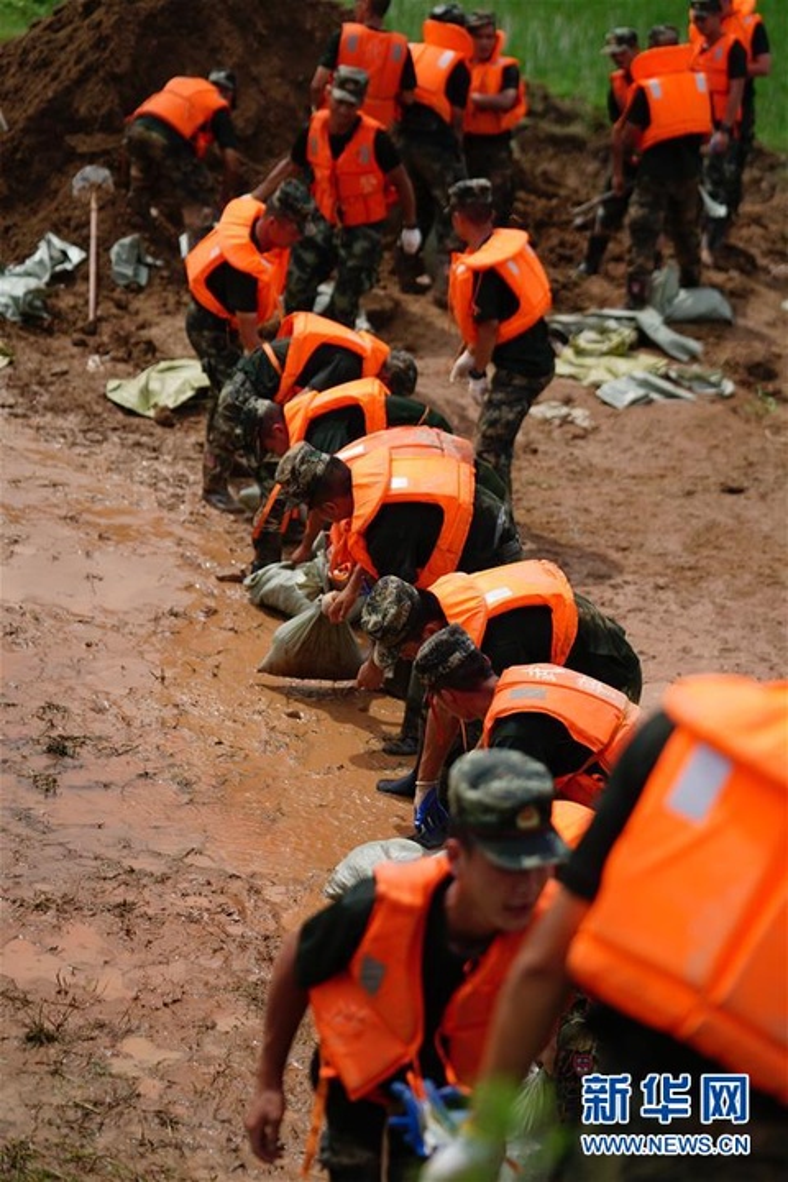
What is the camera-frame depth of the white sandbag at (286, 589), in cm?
1512.5
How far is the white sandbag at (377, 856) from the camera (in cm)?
1033.6
